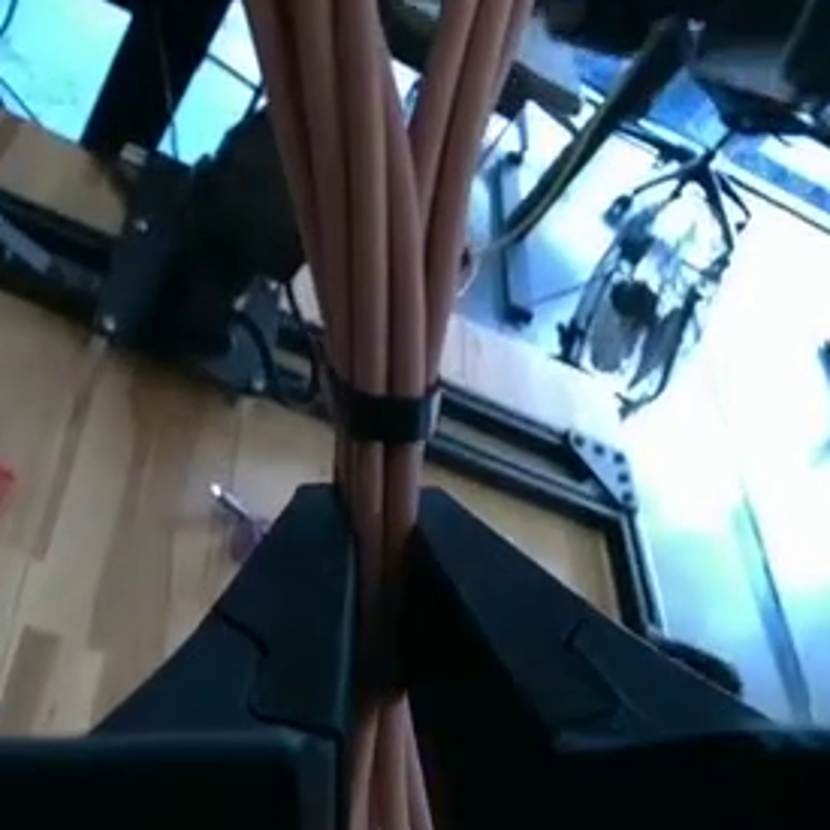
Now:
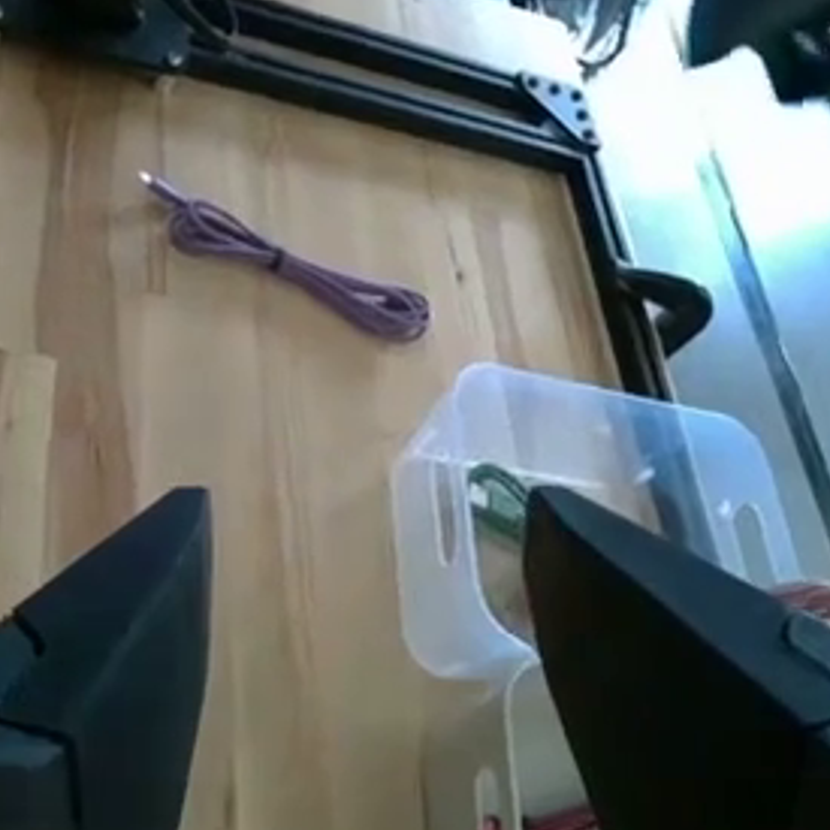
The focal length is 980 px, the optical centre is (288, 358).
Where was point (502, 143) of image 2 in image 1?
[546, 496]
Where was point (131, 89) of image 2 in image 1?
[214, 405]
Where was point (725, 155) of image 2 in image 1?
[759, 504]
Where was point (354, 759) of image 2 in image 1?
out of view
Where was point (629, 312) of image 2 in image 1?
hidden
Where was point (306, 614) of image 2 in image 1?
out of view
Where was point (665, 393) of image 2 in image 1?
hidden
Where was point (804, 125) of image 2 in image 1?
out of view
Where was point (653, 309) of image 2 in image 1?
hidden
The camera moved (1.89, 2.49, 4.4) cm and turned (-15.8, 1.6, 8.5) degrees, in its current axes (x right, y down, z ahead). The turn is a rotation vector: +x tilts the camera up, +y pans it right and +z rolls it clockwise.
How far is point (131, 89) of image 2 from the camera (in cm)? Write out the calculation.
Same point in image 1: (214, 405)
Lens distortion: small
Without the rotation = (214, 405) rotated by (15.8, -1.6, -8.5) degrees = (172, 145)
Parallax in y = 145 - 89 = 56 px
Pixels from centre = 145 - 358 = -213 px
Depth = (focal length * move down - pixels from centre * move ahead) / parallax = (980 * 2.49 - (-213) * 4.4) / 56 = (2440.2 - (-937.2)) / 56 = 3377.4 / 56 = 60.3 cm
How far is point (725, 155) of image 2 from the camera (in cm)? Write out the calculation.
Same point in image 1: (759, 504)
Lens distortion: small
Without the rotation = (759, 504) rotated by (15.8, -1.6, -8.5) degrees = (725, 164)
Parallax in y = 164 - 155 = 9 px, too small to triangulate
Depth: about 257.5 cm
